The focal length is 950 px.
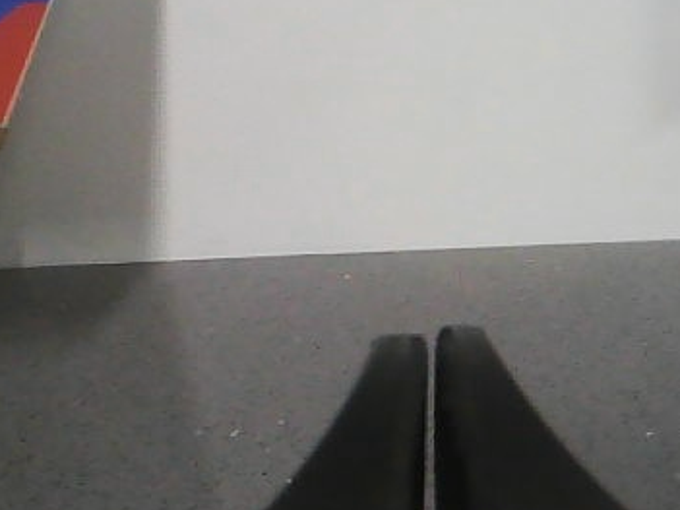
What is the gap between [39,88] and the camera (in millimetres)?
704

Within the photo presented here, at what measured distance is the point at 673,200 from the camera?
0.68 m

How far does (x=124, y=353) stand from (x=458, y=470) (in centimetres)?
48.6

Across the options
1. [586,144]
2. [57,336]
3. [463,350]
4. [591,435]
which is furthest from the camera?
[586,144]

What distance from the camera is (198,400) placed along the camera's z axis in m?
0.49

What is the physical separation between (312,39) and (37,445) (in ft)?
1.12

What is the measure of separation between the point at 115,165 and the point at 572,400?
40.8 cm

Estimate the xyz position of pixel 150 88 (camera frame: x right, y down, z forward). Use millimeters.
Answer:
(-137, -121, 700)

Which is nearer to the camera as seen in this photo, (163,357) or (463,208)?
(163,357)

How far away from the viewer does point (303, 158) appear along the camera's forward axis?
705mm

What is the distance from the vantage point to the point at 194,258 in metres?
0.73

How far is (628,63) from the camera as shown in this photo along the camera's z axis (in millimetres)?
658

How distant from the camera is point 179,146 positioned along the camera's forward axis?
71.2 cm

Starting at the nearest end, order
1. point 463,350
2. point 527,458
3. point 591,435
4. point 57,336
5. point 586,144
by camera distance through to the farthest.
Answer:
point 527,458, point 463,350, point 591,435, point 57,336, point 586,144

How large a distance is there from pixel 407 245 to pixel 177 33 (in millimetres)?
227

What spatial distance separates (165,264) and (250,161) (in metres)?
0.10

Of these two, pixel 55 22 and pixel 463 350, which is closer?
pixel 463 350

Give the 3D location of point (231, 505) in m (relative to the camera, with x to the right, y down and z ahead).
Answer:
(-0.041, 0.097, 0.394)

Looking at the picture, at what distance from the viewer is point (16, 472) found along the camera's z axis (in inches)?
17.35

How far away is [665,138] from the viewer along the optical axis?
0.67 metres

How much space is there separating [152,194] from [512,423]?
65.3cm

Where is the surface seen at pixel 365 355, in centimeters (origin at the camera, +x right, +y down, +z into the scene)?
(1.4, 5.3, 51.9)
